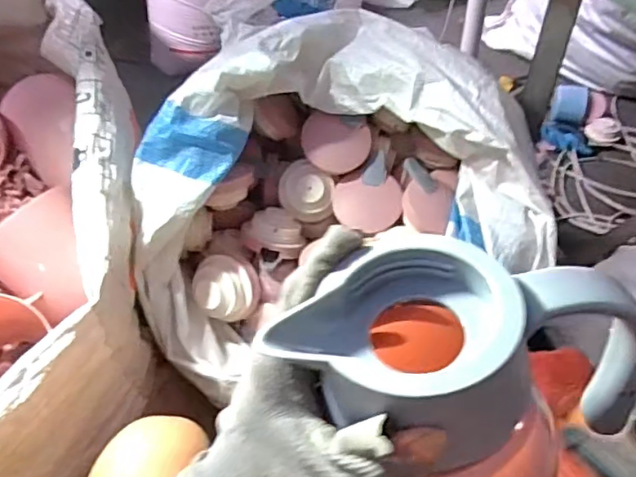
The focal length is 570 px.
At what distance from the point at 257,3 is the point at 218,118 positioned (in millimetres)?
196

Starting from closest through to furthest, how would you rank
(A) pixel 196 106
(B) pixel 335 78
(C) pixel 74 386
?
(C) pixel 74 386, (A) pixel 196 106, (B) pixel 335 78

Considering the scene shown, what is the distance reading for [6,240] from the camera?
2.139 feet

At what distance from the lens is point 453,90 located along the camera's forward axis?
2.003 ft

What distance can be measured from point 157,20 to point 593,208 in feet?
4.249

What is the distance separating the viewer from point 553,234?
628mm

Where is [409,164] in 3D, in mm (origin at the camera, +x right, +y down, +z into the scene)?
(114, -92, 708)

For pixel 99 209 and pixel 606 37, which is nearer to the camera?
pixel 99 209

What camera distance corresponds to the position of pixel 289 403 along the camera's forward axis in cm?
24.4

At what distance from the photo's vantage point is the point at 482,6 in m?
1.157

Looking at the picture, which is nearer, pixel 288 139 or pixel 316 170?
pixel 316 170

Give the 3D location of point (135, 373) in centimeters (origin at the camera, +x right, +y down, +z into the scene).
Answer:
(-19.4, 14.4, 60.4)

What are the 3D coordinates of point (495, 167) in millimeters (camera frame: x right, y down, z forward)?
(202, -80, 642)

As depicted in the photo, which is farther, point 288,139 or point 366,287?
point 288,139

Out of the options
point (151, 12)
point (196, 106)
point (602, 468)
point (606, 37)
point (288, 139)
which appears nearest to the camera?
point (602, 468)

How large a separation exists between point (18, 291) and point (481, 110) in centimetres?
57.8

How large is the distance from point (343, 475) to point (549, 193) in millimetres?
1205

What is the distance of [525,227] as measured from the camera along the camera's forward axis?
63.8 cm

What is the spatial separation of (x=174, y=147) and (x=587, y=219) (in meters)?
0.963

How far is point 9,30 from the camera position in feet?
2.951

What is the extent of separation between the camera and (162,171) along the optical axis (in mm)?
628

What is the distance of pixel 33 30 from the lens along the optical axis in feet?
2.978

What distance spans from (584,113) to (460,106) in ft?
3.235
